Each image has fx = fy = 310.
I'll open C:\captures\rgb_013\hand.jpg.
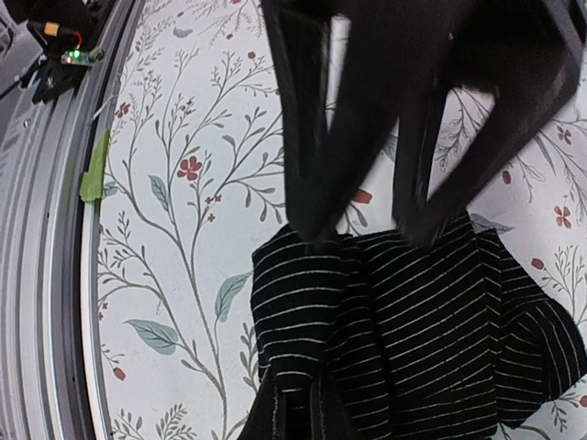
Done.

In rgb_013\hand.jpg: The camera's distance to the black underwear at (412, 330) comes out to one hundred six millimetres.
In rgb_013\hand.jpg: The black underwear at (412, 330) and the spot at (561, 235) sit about one hundred seven millimetres from each other.
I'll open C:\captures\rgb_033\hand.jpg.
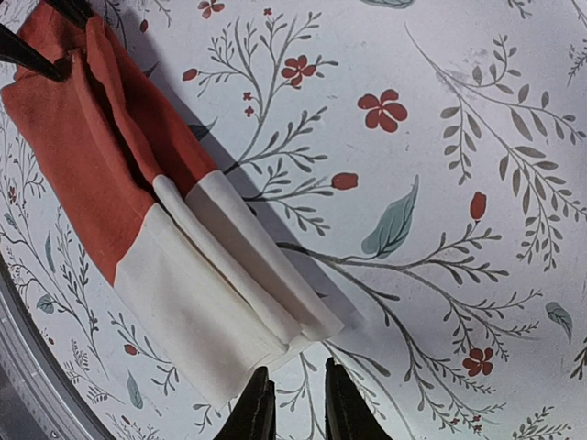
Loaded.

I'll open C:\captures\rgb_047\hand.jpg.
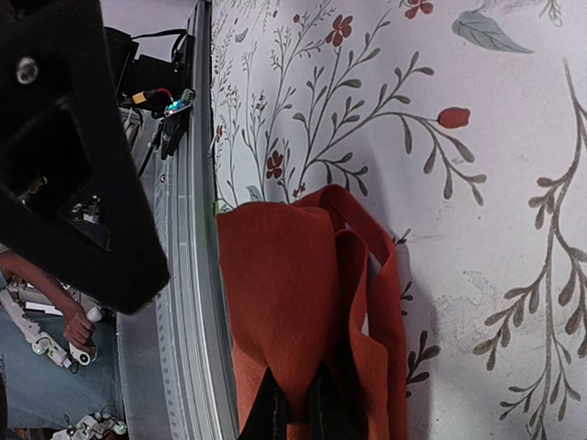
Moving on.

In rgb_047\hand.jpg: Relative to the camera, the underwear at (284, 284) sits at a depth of eighty-five millimetres.
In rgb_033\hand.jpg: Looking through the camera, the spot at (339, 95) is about one hundred eight millimetres away.
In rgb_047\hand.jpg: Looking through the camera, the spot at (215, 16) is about three hundred twenty millimetres away.
